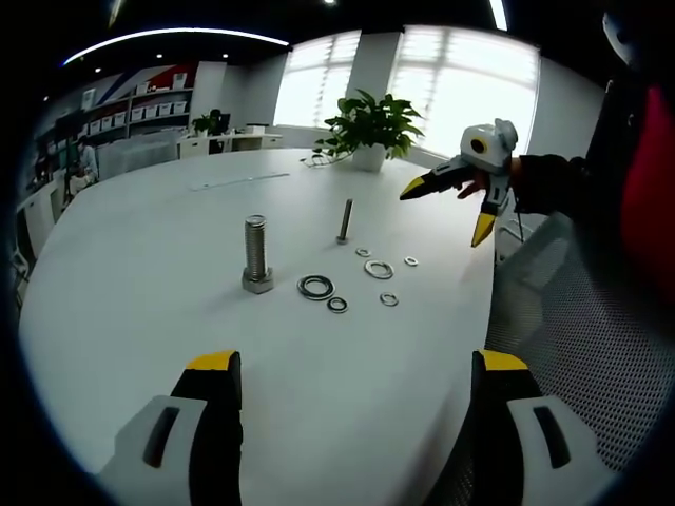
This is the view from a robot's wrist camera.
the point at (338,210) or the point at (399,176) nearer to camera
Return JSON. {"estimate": "point at (338,210)"}
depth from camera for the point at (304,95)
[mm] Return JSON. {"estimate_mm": 3228}
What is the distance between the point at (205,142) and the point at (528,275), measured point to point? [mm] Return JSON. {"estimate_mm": 3302}
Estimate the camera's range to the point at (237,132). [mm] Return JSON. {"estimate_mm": 3064}
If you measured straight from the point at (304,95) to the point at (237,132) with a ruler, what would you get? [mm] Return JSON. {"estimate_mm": 1369}
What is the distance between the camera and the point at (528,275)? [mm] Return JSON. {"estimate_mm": 241}
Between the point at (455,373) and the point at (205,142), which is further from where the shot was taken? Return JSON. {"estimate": "point at (205,142)"}
